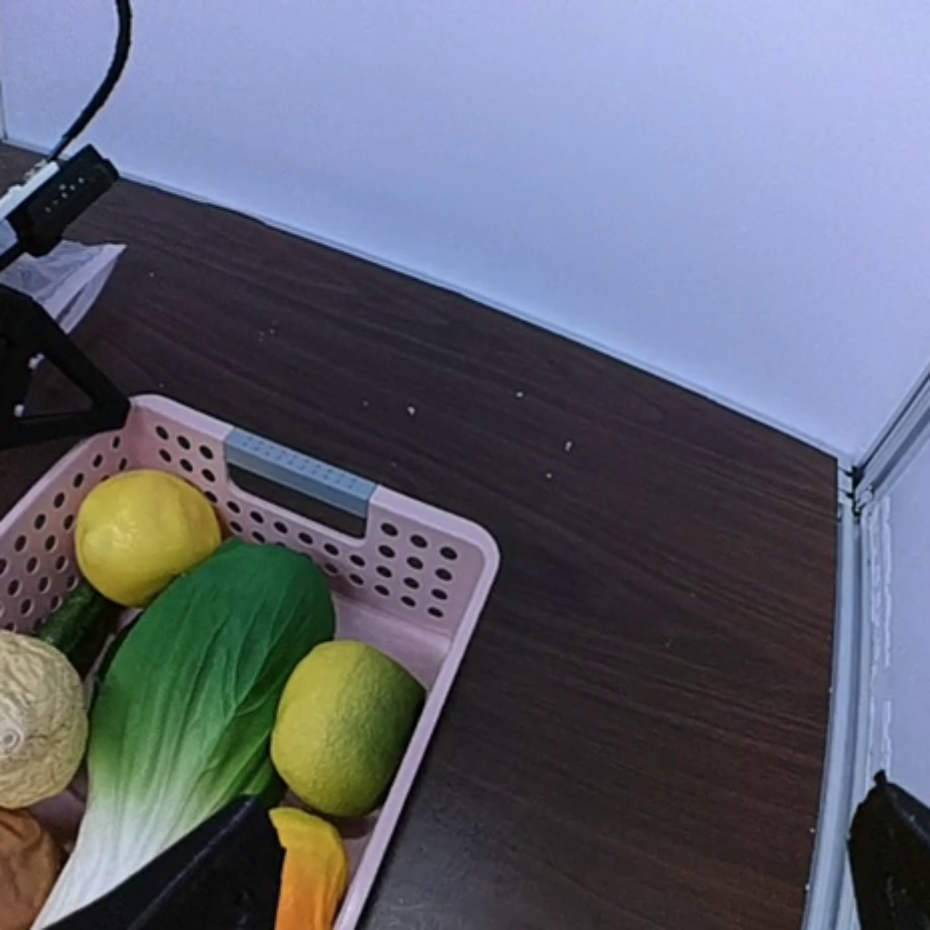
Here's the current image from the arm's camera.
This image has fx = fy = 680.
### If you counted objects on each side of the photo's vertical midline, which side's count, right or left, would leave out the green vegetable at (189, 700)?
Right.

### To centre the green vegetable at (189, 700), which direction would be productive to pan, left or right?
Left.

